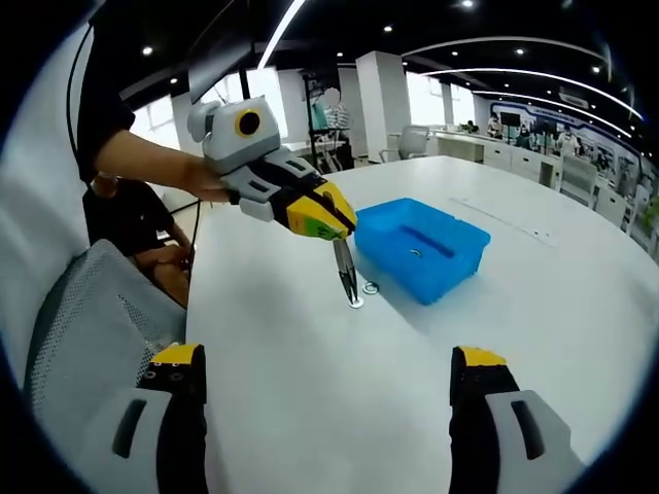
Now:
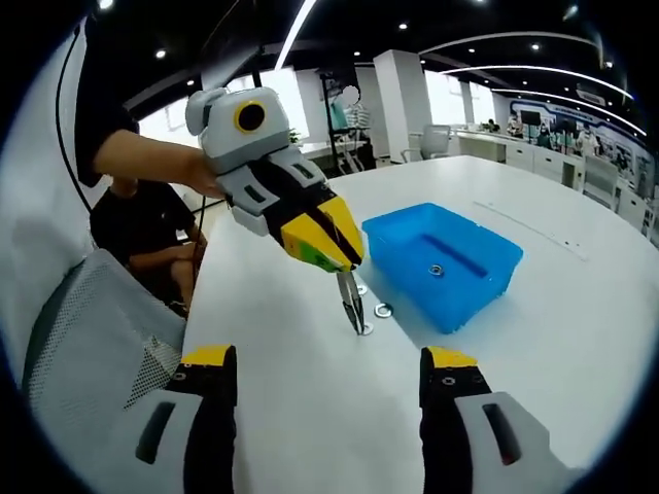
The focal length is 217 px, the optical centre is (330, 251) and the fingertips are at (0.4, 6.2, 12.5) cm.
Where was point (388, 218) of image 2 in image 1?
[370, 211]
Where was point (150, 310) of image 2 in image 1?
[151, 300]
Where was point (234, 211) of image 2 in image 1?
[241, 203]
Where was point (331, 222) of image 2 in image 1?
[329, 198]
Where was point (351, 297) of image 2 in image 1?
[345, 266]
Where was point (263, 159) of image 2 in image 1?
[259, 159]
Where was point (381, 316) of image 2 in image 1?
[369, 293]
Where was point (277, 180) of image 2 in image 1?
[275, 174]
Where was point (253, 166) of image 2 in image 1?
[252, 165]
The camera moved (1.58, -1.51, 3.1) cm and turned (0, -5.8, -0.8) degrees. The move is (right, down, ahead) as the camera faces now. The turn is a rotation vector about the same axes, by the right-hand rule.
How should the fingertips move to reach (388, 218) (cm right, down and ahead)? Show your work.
Same point in image 1: (370, 211)
Lens distortion: small
With the camera's turn undone = (370, 211) rotated by (0, 5.8, 0.8) degrees = (394, 211)
Shift in y = 211 - 218 = -7 px, too small to triangulate
Depth ~ 27.9 cm
Right of the camera ~ 7.7 cm
Down from the camera ~ -4.3 cm
Offset = (right, down, depth) - fingertips = (7.7, -4.3, 27.9) - (0.4, 6.2, 12.5) = (7.3, -10.5, 15.4) cm
Would the fingertips close on that exact spot? no
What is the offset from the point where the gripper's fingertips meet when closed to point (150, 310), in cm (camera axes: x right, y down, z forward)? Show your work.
Same point in image 1: (151, 300)
Lens distortion: too large to triangulate
Depth ~ 19.8 cm
Right of the camera ~ -22.9 cm
Down from the camera ~ 7.5 cm
Offset = (right, down, depth) - fingertips = (-22.9, 7.5, 19.8) - (0.4, 6.2, 12.5) = (-23.3, 1.3, 7.3) cm
Would the fingertips close on that exact spot? no
